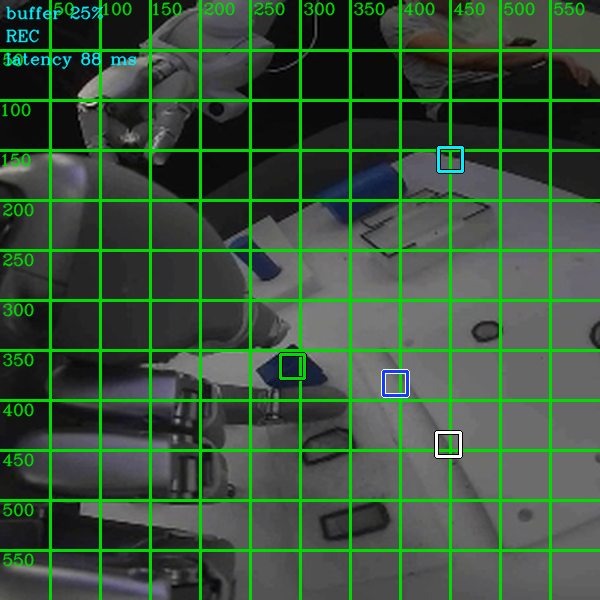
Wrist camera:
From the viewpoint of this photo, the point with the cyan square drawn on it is two hundred eighty-seven millimetres away.
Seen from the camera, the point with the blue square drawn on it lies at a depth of one hundred forty-six millimetres.
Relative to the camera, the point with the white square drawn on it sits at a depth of one hundred six millimetres.
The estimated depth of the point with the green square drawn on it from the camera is one hundred thirty-nine millimetres.
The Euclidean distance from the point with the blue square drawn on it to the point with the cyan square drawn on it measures two hundred fifty-nine millimetres.
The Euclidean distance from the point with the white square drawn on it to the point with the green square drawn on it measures sixty-nine millimetres.
